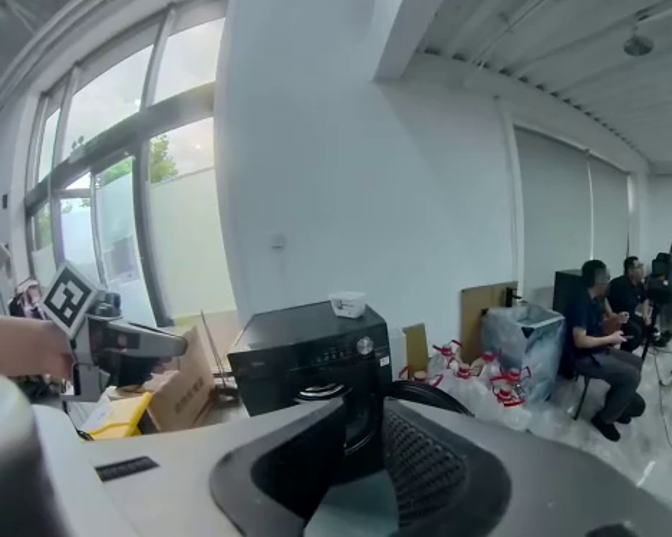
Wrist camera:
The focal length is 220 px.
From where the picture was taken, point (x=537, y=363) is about 1104 millimeters away.
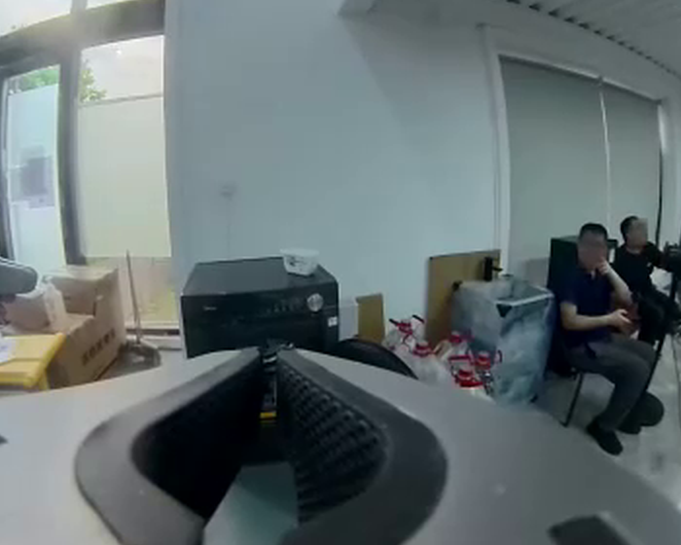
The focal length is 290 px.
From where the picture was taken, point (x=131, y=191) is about 1796 millimeters away.
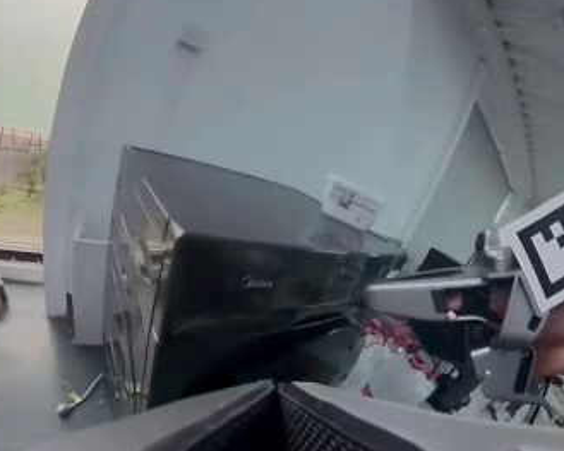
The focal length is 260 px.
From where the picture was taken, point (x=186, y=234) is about 245 millimeters away.
